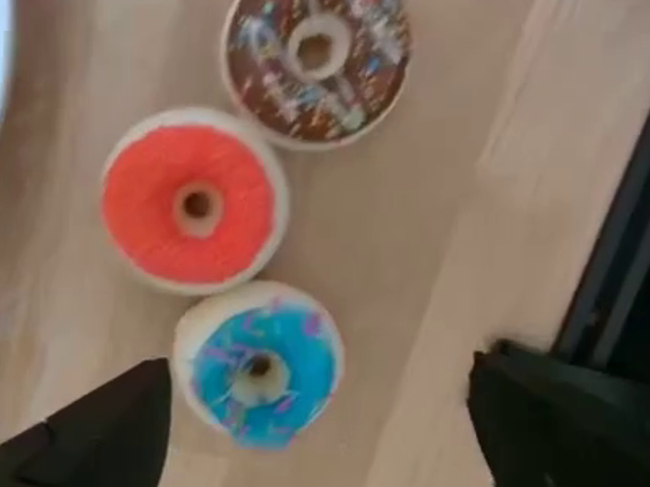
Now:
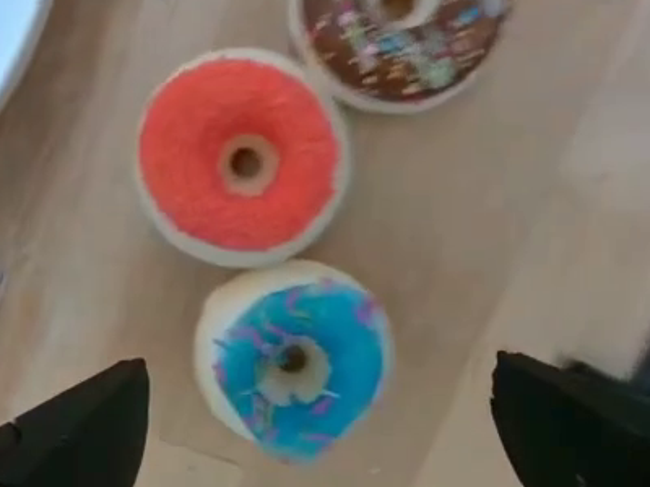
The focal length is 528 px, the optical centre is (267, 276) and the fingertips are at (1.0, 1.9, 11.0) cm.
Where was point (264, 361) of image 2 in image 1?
[232, 372]
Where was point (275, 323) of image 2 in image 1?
[237, 341]
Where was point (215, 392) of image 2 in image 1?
[194, 401]
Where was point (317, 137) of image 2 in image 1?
[254, 182]
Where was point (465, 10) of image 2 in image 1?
[369, 61]
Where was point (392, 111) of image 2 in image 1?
[320, 148]
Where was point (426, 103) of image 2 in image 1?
[348, 139]
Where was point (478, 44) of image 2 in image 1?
[382, 90]
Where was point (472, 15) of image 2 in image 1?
[374, 65]
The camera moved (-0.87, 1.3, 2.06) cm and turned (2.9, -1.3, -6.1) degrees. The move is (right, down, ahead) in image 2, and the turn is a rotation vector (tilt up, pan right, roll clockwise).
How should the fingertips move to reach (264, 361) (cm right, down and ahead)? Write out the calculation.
In image 1: (232, 372)
Lens distortion: small
Corrected for the turn = (232, 372) rotated by (-2.9, 1.3, 6.1) degrees = (232, 396)
Shift in y = 396 - 361 = 35 px
Pixels from centre = 396 - 276 = 120 px
Depth = (focal length * move down - pixels from centre * move ahead) / shift = (528 * 1.3 - 120 * 2.06) / 35 = (686.4 - 247.2) / 35 = 439.2 / 35 = 12.5 cm
Right of the camera = (x - centre x) * depth / focal length = (264 - 267) * 12.5 / 528 = -0.1 cm
Down from the camera = (y - centre y) * depth / focal length = (361 - 276) * 12.5 / 528 = 2.0 cm
From the fingertips = (right, down, depth) - fingertips = (-0.1, 2.0, 12.5) - (1.0, 1.9, 11.0) = (-1.1, 0.1, 1.5) cm
Between the fingers? maybe
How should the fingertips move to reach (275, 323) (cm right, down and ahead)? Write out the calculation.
In image 1: (237, 341)
Lens distortion: small
Corrected for the turn = (237, 341) rotated by (-2.9, 1.3, 6.1) degrees = (241, 365)
Shift in y = 365 - 323 = 42 px
Pixels from centre = 365 - 276 = 89 px
Depth = (focal length * move down - pixels from centre * move ahead) / shift = (528 * 1.3 - 89 * 2.06) / 42 = (686.4 - 183.34) / 42 = 503.06 / 42 = 12.0 cm
Right of the camera = (x - centre x) * depth / focal length = (275 - 267) * 12.0 / 528 = 0.2 cm
Down from the camera = (y - centre y) * depth / focal length = (323 - 276) * 12.0 / 528 = 1.1 cm
From the fingertips = (right, down, depth) - fingertips = (0.2, 1.1, 12.0) - (1.0, 1.9, 11.0) = (-0.8, -0.8, 1.0) cm
Between the fingers? maybe
